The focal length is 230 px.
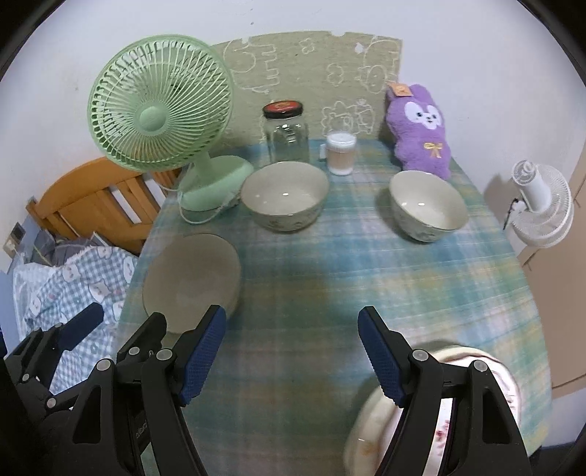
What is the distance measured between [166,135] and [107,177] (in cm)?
46.7

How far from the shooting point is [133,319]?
0.893ft

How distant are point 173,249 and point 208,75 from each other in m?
0.223

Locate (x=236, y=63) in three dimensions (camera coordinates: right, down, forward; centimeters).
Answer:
(-11.1, -38.1, 33.0)

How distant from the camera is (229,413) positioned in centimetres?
19.8

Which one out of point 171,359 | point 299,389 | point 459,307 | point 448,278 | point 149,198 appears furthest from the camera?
point 149,198

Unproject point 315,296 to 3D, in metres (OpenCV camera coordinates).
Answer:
(0.029, 0.057, 0.277)

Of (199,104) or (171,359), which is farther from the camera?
(199,104)

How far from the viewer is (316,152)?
18.30 inches

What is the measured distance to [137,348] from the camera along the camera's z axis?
9.2 centimetres

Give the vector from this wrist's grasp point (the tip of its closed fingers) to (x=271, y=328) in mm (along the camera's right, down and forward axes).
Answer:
(-25, 57, 128)

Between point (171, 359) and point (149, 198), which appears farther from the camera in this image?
point (149, 198)

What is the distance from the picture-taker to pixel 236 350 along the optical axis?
244 mm

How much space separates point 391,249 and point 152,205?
0.667 meters

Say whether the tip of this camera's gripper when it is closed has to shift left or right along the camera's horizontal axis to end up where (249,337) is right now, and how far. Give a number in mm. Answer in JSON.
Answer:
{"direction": "left", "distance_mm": 52}

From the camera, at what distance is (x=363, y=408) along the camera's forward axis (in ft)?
0.542

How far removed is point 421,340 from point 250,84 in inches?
21.22

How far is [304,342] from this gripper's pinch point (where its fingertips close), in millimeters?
134

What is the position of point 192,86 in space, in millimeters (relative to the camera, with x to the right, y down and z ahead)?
(-118, -195, 197)

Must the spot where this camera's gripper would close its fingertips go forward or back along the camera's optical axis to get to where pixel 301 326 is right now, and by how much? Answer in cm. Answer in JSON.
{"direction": "forward", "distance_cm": 12.7}

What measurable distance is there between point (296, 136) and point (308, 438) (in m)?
0.422

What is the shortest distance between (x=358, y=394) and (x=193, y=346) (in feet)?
0.664

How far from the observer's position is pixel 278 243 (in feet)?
1.090

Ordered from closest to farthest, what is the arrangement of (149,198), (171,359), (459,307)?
(171,359), (459,307), (149,198)

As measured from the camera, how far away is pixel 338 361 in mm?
226

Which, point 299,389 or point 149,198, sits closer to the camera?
point 299,389

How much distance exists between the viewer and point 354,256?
12.06 inches
